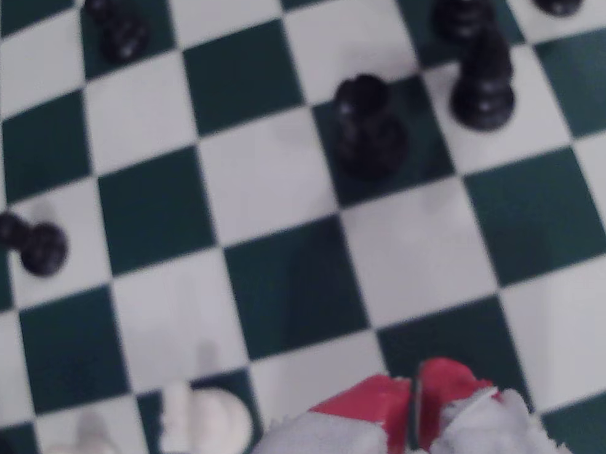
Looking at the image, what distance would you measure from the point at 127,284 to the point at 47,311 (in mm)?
30

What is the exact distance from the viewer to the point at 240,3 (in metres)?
0.26

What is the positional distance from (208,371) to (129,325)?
0.096 ft

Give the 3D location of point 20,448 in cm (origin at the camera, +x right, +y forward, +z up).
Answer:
(-9.2, 21.9, -7.1)

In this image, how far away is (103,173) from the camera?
243 millimetres

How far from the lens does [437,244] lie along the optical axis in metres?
0.22

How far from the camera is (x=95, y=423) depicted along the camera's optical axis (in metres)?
0.22

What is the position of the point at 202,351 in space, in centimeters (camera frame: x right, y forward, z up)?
(-2.9, 21.8, -3.6)

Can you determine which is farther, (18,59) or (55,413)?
(18,59)

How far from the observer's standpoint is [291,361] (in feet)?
0.70

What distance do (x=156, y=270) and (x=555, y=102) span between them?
0.438 feet

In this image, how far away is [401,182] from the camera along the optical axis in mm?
224

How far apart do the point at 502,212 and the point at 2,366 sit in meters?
0.17

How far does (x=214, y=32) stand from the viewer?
0.25 metres

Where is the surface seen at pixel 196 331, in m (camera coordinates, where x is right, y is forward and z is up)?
(-0.031, 0.221, -0.031)

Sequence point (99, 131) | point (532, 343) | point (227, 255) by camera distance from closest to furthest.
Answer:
point (532, 343)
point (227, 255)
point (99, 131)

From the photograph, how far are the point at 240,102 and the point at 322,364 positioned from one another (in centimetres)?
8.8

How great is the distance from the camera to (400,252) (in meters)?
0.22

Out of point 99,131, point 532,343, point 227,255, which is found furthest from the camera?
point 99,131

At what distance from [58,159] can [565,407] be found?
180 mm

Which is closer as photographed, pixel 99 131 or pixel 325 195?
pixel 325 195

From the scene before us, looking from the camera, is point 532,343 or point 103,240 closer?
point 532,343

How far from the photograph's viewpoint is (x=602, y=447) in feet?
0.62
